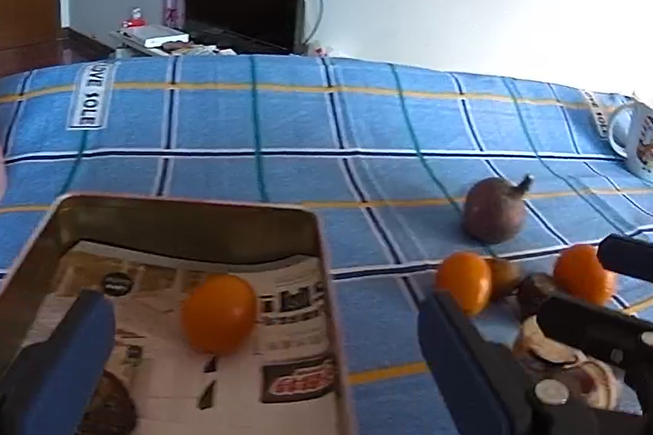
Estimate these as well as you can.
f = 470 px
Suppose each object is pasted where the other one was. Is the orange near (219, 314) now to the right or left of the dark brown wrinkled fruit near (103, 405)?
left
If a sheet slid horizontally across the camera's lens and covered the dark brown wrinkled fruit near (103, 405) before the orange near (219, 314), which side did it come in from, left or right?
left
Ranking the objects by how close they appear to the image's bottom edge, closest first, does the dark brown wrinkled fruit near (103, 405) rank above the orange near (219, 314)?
yes
